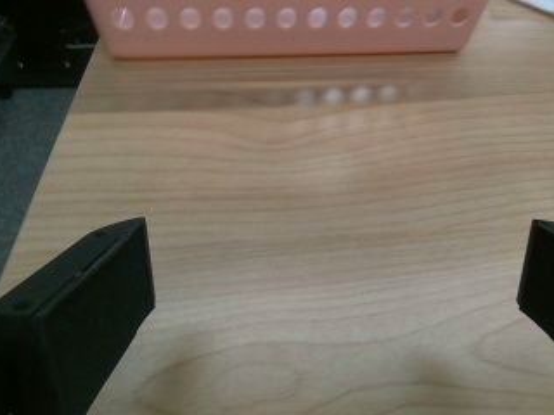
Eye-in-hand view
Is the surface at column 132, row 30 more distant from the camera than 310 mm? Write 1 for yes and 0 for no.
0
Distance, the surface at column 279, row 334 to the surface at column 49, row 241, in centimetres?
9.0 cm.
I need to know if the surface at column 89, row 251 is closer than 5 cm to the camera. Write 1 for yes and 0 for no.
0
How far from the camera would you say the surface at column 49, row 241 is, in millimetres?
141 mm.
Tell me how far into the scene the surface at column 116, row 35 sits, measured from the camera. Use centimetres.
19.4 cm.
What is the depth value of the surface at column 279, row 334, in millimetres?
120 mm.
